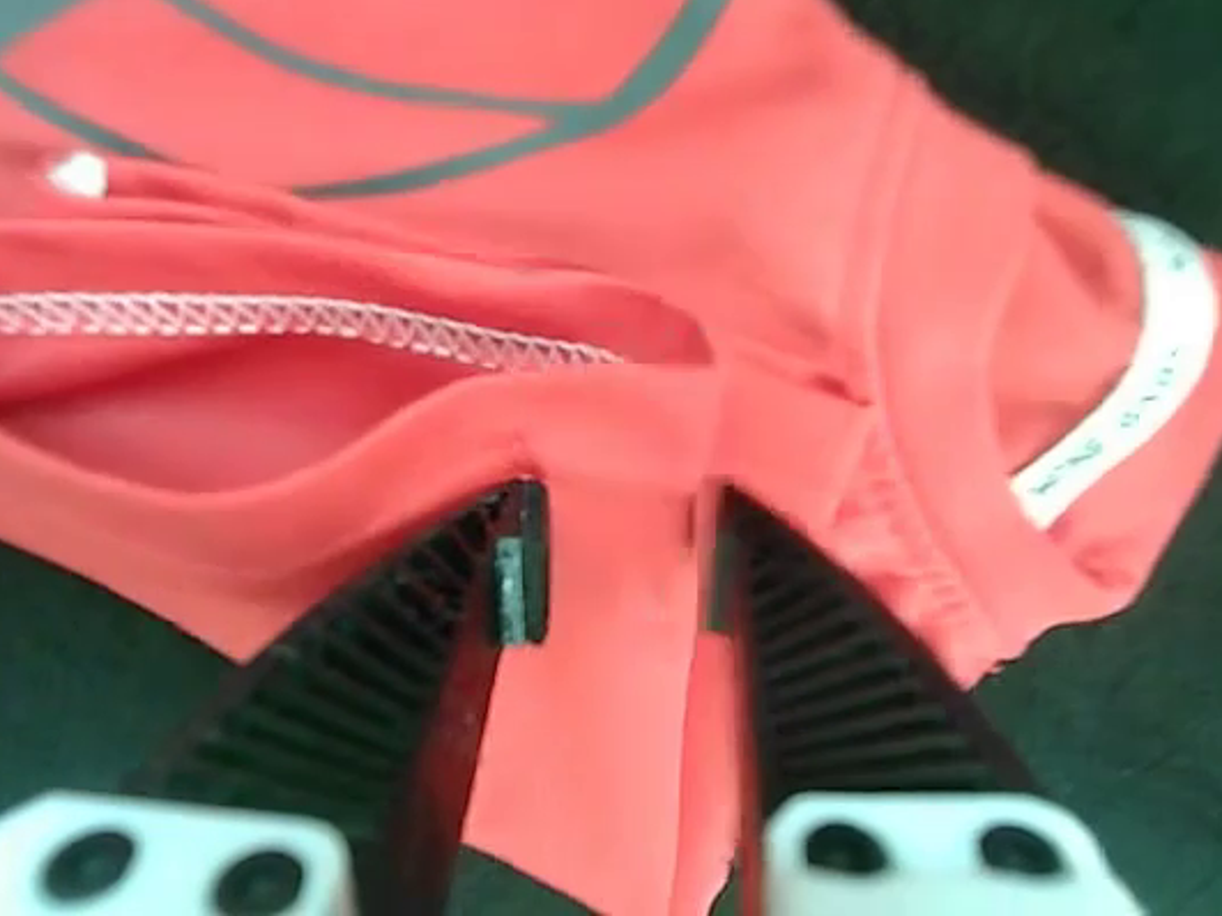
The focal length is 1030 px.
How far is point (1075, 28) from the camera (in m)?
0.136
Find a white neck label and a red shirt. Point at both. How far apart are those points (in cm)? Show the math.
White neck label: at (1131, 387), depth ≈ 13.2 cm
Red shirt: at (426, 19), depth ≈ 12.9 cm
Difference across the image ≈ 10.0 cm
Depth difference = 13.2 − 12.9 = 0.3 cm
Distance = √(difference across the image² + depth difference²) = √(10.0² + 0.3²) = 10.0 cm
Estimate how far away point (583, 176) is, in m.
0.131
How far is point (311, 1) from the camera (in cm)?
12.9
